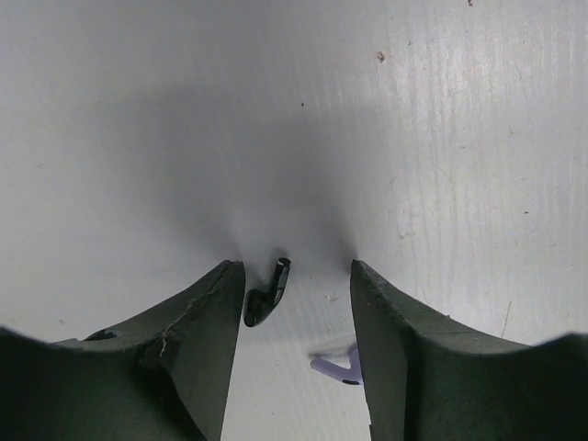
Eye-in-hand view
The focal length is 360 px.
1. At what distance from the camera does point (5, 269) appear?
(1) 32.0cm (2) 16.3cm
(2)
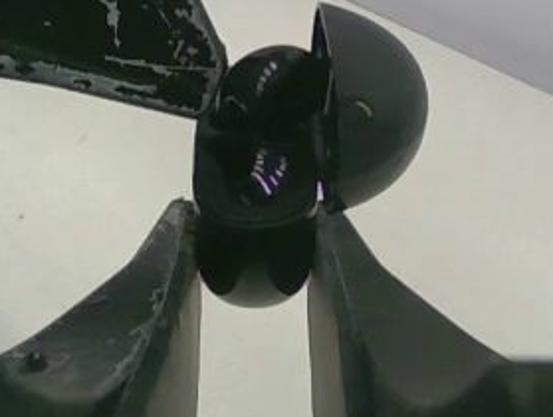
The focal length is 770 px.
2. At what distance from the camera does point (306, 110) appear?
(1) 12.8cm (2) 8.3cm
(1)
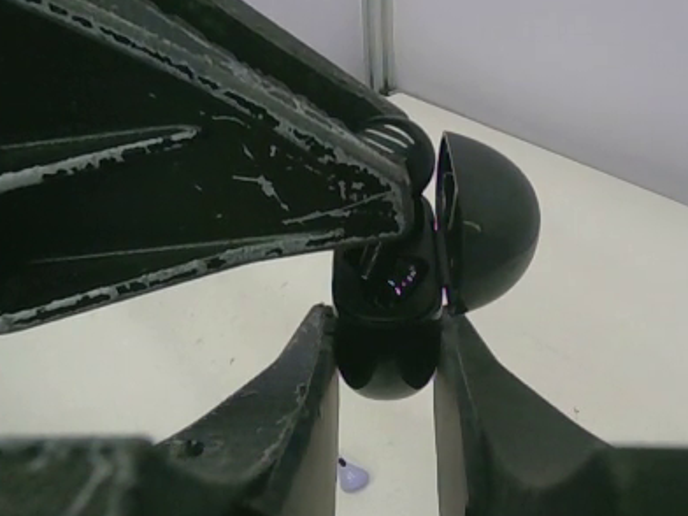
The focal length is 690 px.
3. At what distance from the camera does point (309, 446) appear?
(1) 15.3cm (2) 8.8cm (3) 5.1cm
(2)
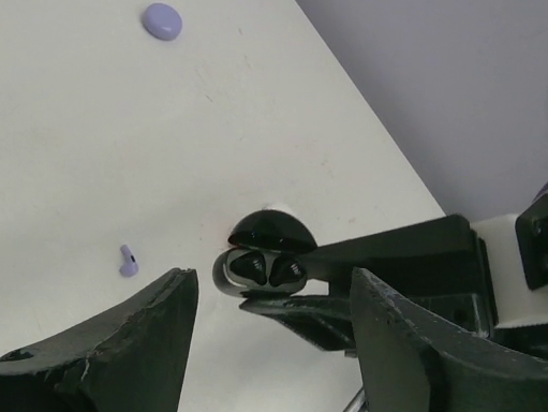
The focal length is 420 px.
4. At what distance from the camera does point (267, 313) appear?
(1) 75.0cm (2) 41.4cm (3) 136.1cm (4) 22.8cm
(4)
